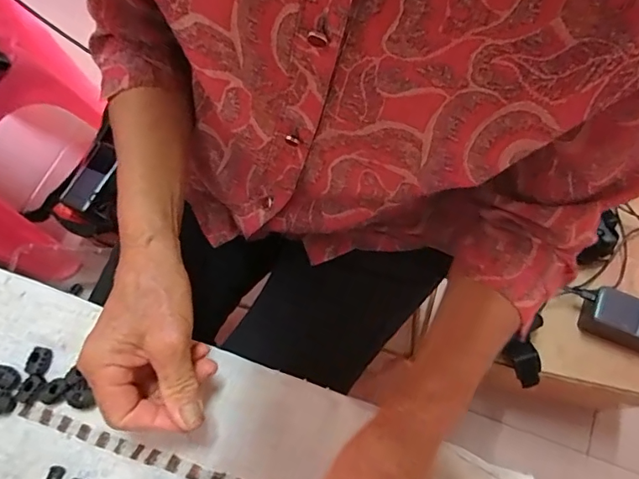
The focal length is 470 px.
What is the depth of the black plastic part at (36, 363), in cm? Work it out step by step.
Endpoints: (42, 347), (31, 375)
Real span: about 2.5 cm
Apparent span = sqrt((42 - 31)^2 + (375 - 347)^2) = 30 px
Distance = focal length * real span / apparent span = 470 * 2.5 / 30 = 39.2 cm
